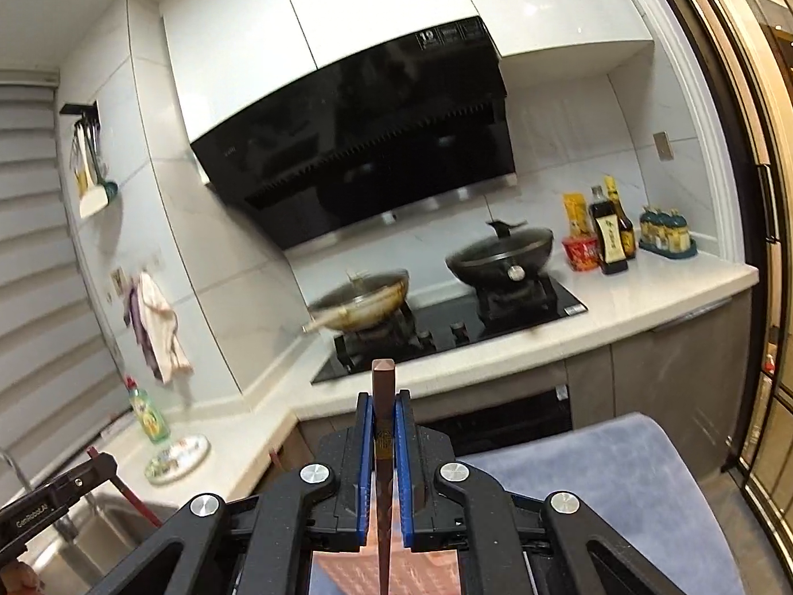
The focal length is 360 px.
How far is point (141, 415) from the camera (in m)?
0.874
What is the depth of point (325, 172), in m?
1.066
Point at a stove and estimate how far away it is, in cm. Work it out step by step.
Pixel: (479, 315)
Edge pixels: (335, 350), (567, 290)
Size in pixels = √((567 - 335)² + (350 - 290)²) = 240 px
Physical size ≈ 71.4 cm
Depth = focal length × physical size / size in pixels = 360 × 71.4 / 240 = 107.1 cm
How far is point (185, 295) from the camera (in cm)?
84.5
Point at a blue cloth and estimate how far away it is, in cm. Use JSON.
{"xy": [623, 465], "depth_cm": 39.4}
